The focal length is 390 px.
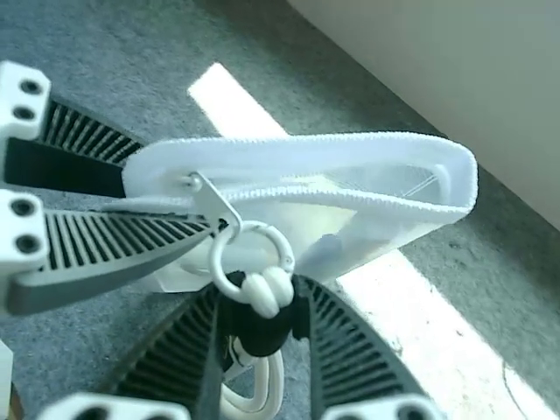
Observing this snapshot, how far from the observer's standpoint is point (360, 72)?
21.94 inches

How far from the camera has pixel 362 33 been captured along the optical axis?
0.554m

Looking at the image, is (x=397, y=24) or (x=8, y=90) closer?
(x=8, y=90)

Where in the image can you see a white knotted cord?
(262, 297)

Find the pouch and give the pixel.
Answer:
(350, 201)

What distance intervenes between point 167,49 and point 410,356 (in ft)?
1.428

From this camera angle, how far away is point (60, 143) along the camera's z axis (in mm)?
125

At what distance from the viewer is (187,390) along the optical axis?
3.18 inches

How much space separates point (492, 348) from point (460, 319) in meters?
0.033

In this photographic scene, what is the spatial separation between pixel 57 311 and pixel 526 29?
48.9 centimetres

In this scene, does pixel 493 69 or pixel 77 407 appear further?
pixel 493 69

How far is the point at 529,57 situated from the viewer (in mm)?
406

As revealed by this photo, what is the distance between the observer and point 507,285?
14.99 inches

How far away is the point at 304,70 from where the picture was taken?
1.732 feet

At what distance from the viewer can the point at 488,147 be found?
18.72 inches

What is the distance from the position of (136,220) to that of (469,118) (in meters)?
0.457

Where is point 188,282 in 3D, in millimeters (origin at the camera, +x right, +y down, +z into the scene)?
(-74, 52, 286)

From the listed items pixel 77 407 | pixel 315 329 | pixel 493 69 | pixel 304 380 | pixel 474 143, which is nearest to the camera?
pixel 77 407

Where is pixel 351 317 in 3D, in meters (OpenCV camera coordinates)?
(0.016, 0.028, 0.104)
